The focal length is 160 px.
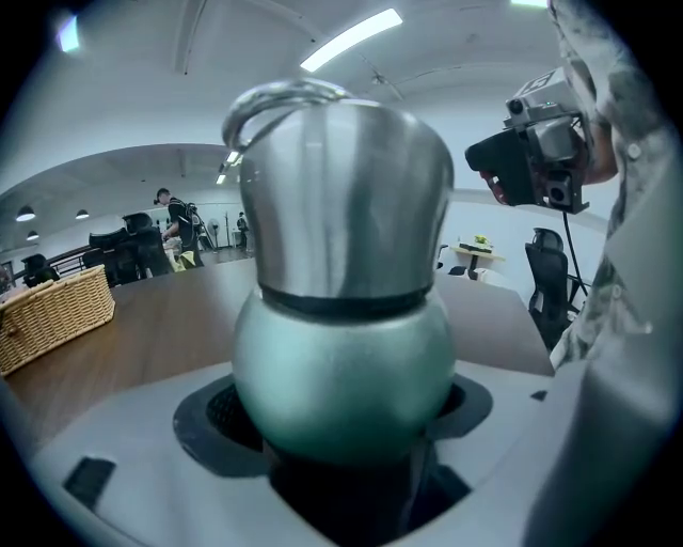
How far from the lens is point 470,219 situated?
1.79 m

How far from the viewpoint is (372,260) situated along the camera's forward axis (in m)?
0.06

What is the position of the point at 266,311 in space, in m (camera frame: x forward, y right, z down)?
(0.065, -0.032, 0.016)

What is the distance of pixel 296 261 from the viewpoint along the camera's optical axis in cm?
6.2

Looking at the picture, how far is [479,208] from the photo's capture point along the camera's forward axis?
167.1 centimetres

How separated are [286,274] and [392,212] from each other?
0.158 feet

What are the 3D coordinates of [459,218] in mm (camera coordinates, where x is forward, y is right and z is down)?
(1886, 1647, -787)

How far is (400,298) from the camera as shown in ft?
0.21

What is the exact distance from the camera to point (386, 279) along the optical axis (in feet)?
0.20

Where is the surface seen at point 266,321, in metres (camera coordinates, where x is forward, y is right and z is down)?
(0.064, -0.032, 0.020)

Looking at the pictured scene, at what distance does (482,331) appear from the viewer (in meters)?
0.18

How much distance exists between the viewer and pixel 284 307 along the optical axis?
0.07 m

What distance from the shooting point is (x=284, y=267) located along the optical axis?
0.207 ft
